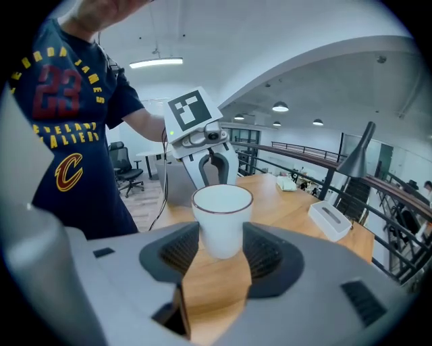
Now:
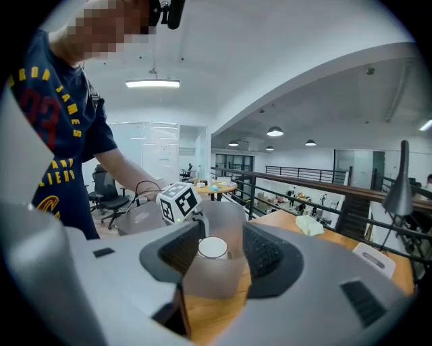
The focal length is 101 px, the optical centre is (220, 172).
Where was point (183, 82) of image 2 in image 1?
[186, 59]
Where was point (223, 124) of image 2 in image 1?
[228, 98]
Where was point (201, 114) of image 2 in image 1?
[205, 88]
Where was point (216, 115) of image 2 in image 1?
[220, 89]
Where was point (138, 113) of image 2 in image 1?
[142, 92]
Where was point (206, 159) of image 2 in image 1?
hidden
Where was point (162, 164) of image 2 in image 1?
hidden
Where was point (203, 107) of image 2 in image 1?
[207, 80]
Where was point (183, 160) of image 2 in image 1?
hidden
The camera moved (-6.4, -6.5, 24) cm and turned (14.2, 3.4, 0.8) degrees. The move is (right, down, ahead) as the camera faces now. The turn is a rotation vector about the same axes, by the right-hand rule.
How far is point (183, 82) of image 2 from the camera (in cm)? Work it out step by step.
Match in image 1: (186, 59)
Lens distortion: too large to triangulate
Depth by eye ~ 237.0 cm
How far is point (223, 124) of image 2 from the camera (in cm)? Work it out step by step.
Match in image 1: (228, 98)
Lens distortion: too large to triangulate
Depth by eye ~ 251.8 cm
